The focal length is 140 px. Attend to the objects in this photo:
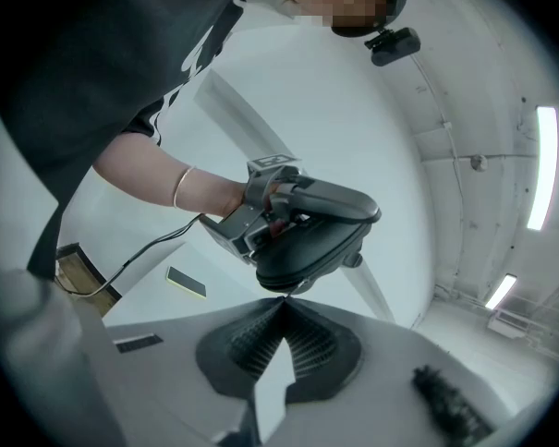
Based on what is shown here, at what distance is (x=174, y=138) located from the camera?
625 mm

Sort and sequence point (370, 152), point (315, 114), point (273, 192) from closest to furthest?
point (273, 192), point (315, 114), point (370, 152)

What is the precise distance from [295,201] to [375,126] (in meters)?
1.298

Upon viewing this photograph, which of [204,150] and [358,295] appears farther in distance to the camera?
[358,295]

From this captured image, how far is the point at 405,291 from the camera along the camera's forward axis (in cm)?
133.6

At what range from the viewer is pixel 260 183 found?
158 mm

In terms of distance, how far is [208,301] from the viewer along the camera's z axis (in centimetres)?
47.8

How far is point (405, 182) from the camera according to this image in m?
1.045

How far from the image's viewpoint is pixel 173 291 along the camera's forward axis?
380 mm

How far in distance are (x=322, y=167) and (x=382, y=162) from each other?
61.1cm

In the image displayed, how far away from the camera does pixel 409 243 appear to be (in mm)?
1186

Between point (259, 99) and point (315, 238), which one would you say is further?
point (259, 99)

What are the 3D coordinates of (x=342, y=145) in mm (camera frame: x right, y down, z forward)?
(399, -506, 783)

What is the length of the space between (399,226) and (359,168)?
0.754 m

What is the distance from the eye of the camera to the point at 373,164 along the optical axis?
88.5 cm

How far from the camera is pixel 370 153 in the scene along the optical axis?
864mm

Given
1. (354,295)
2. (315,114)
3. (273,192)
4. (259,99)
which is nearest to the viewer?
(273,192)

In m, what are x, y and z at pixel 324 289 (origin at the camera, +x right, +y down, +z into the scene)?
(0.368, 0.542, 1.041)

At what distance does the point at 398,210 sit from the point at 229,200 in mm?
1451

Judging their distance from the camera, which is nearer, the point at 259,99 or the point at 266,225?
the point at 266,225

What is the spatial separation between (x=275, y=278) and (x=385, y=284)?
5.128 ft

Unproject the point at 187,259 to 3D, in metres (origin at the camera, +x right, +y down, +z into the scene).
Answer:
(-0.437, 0.165, 0.584)

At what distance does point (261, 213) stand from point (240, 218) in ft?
0.077
